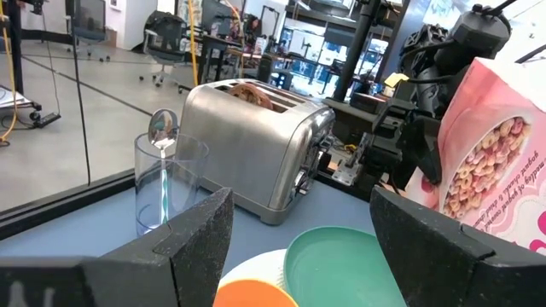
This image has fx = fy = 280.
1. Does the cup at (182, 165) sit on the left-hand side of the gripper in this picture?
Yes.
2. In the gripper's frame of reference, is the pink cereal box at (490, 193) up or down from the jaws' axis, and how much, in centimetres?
Down 5.1 centimeters.
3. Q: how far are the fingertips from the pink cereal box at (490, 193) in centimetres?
20.5 centimeters.
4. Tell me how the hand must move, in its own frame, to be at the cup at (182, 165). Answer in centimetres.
Left 11.7 centimeters, down 6.3 centimeters, forward 19.7 centimeters.
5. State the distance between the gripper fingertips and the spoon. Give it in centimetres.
27.9 centimeters.
